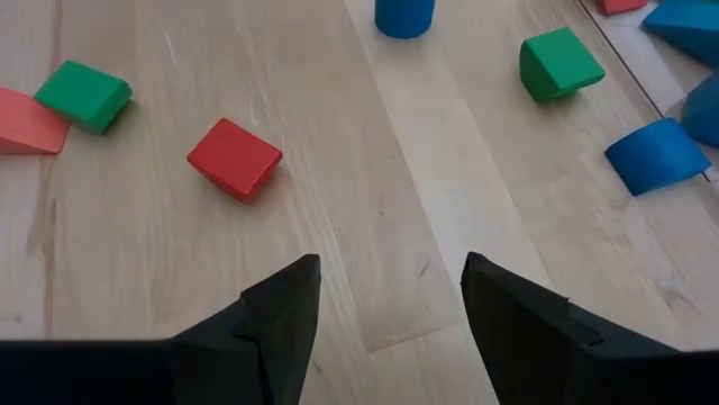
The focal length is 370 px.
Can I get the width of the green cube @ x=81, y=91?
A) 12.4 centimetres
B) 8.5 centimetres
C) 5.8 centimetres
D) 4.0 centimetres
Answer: D
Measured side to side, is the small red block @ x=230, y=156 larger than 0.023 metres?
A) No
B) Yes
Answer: B
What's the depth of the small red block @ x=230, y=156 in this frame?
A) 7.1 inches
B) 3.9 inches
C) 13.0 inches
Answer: A
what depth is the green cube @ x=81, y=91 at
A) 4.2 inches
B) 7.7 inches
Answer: B
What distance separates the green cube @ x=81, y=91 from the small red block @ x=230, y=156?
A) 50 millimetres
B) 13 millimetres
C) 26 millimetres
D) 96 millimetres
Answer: D
